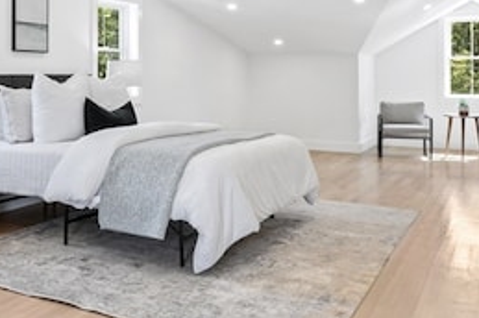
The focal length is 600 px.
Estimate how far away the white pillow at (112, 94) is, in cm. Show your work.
Edges: (88, 94), (130, 95)
True span ≈ 36.1 cm
Apparent span = √((130 − 88)² + (95 − 94)²) = 42 px
Depth = focal length × true span / apparent span = 600 × 36.1 / 42 = 515.7 cm
